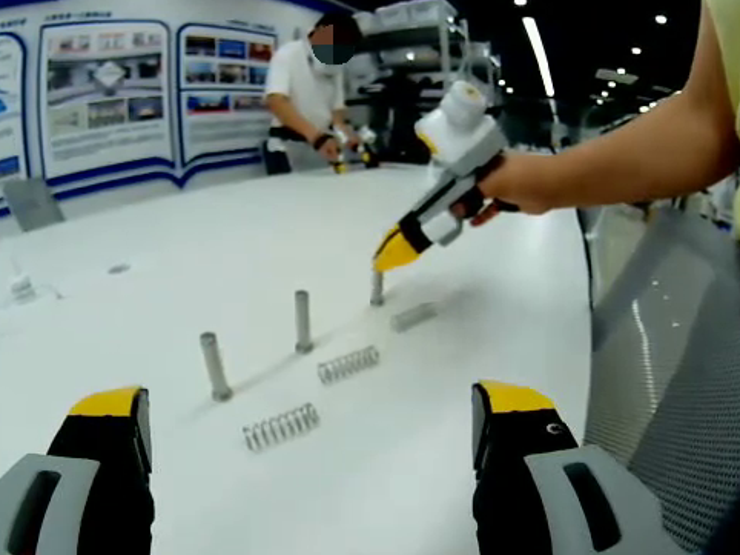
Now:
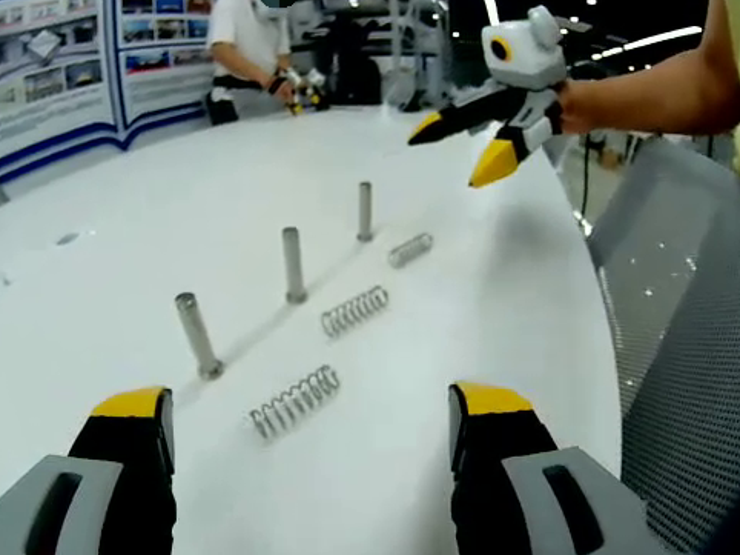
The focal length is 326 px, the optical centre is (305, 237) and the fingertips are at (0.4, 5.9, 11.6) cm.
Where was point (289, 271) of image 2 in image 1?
[299, 326]
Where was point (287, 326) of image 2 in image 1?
[293, 369]
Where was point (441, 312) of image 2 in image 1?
[433, 373]
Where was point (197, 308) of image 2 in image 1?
[216, 345]
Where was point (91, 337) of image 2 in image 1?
[128, 355]
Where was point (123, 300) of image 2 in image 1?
[160, 329]
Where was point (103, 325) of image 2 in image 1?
[140, 347]
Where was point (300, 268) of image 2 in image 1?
[308, 325]
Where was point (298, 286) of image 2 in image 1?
[306, 339]
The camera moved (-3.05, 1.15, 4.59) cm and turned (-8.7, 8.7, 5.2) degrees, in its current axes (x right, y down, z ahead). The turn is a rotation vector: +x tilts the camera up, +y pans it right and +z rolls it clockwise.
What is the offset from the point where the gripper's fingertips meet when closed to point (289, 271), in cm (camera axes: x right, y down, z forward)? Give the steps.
In image 1: (299, 326)
Lens distortion: small
Corrected for the turn = (299, 326) rotated by (8.7, -8.7, -5.2) degrees = (256, 278)
Disparity in x = 256 - 289 = -33 px
Pixels from centre = 256 - 305 = -49 px
Depth = (focal length * move right - pixels from centre * move ahead) / disparity = (326 * (-3.05) - (-49) * 4.59) / (-33) = (-994.3 - (-224.91)) / (-33) = -769.39 / (-33) = 23.3 cm
Right of the camera = (x - centre x) * depth / focal length = (289 - 305) * 23.3 / 326 = -1.1 cm
Down from the camera = (y - centre y) * depth / focal length = (271 - 237) * 23.3 / 326 = 2.4 cm
Offset = (right, down, depth) - fingertips = (-1.1, 2.4, 23.3) - (0.4, 5.9, 11.6) = (-1.5, -3.5, 11.7) cm
If I closed now, would that point be between the fingertips? no
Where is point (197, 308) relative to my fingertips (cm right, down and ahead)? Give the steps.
In image 1: (216, 345)
Lens distortion: small
Corrected for the turn = (216, 345) rotated by (8.7, -8.7, -5.2) degrees = (173, 306)
Disparity in x = 173 - 197 = -24 px
Pixels from centre = 173 - 305 = -132 px
Depth = (focal length * move right - pixels from centre * move ahead) / disparity = (326 * (-3.05) - (-132) * 4.59) / (-24) = (-994.3 - (-605.88)) / (-24) = -388.42 / (-24) = 16.2 cm
Right of the camera ≈ -5.7 cm
Down from the camera ≈ 3.7 cm
Offset = (right, down, depth) - fingertips = (-5.7, 3.7, 16.2) - (0.4, 5.9, 11.6) = (-6.1, -2.2, 4.6) cm
If I closed now, would that point be between the fingertips? no
